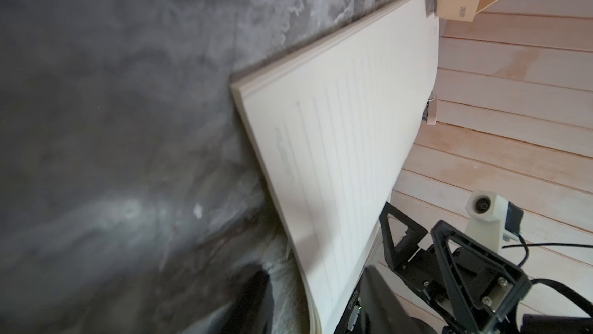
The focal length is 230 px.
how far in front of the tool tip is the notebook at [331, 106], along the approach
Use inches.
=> 1.1
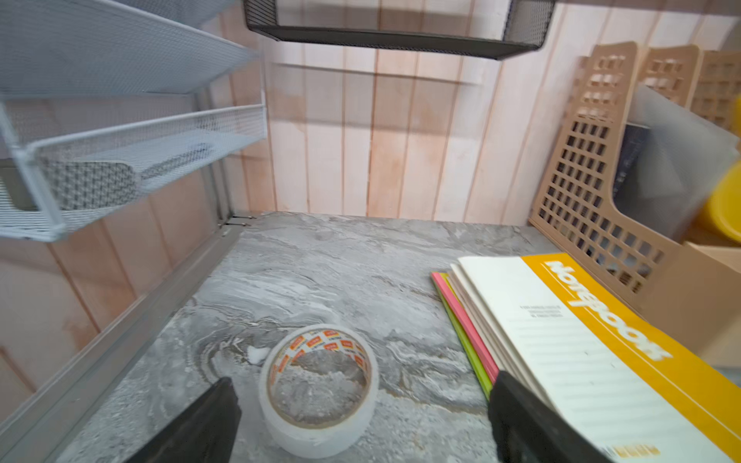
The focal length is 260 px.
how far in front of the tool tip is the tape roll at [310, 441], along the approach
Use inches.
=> 1.2
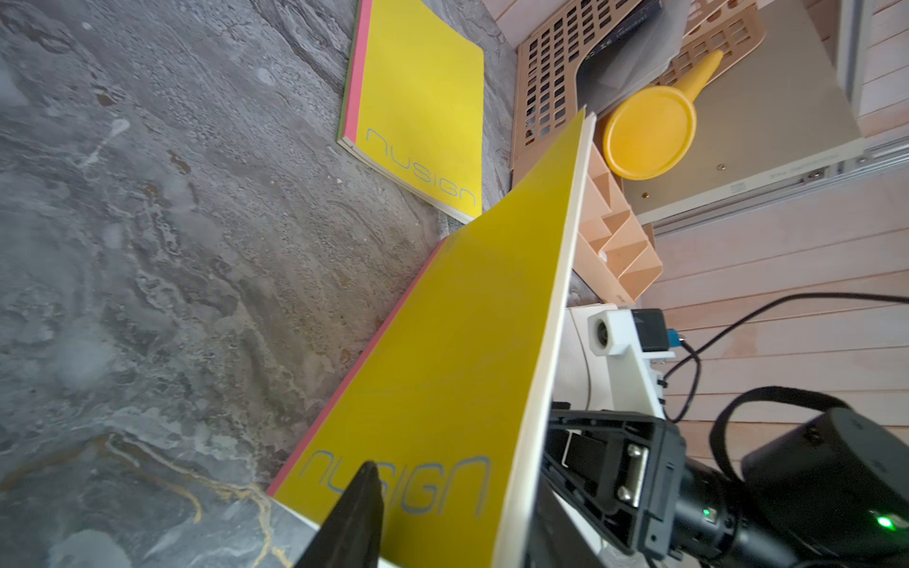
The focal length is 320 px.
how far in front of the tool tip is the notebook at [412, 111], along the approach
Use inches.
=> 9.8
